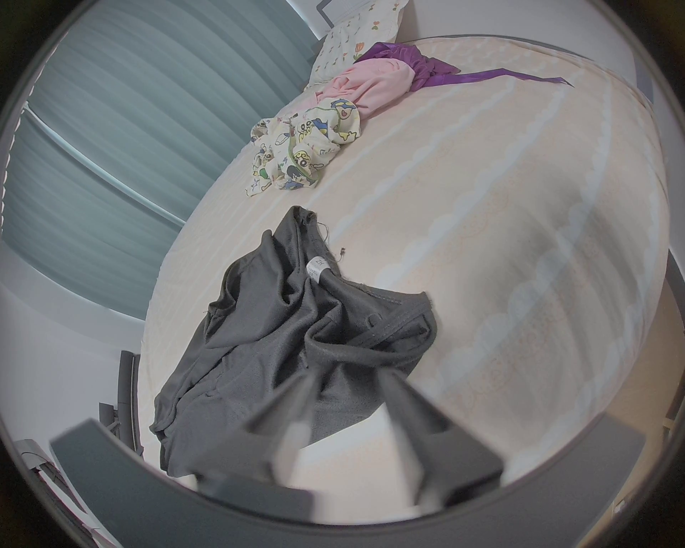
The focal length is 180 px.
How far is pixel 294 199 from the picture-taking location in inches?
9.92

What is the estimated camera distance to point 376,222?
162 millimetres

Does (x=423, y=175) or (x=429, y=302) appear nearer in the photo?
(x=429, y=302)

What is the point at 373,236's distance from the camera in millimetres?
159

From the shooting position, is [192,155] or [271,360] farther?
[192,155]

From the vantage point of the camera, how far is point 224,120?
3.052 feet

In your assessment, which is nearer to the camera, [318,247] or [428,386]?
[428,386]

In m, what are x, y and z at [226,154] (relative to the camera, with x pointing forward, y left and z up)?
(1.103, 0.878, 0.903)

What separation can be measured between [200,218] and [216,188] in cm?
21.1

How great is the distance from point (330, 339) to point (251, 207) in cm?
31.9

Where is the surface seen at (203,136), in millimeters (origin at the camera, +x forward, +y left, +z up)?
(931, 1001, 986)

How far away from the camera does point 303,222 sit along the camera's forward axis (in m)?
0.20

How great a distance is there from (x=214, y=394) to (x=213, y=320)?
0.339 ft

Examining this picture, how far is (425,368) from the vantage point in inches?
3.91

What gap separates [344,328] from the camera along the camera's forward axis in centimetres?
14.3

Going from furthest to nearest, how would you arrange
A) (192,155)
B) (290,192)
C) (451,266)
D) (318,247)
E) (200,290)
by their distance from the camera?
(192,155), (200,290), (290,192), (318,247), (451,266)

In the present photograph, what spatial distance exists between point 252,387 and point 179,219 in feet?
5.80

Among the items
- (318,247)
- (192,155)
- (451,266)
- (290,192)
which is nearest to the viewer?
(451,266)

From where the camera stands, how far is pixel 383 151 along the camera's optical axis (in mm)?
199

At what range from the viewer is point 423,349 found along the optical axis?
0.10m

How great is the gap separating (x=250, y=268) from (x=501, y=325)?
25.1 centimetres

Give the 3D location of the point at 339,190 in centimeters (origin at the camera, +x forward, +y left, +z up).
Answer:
(20.9, 0.4, 10.0)

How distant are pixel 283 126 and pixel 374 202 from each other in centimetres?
24.3
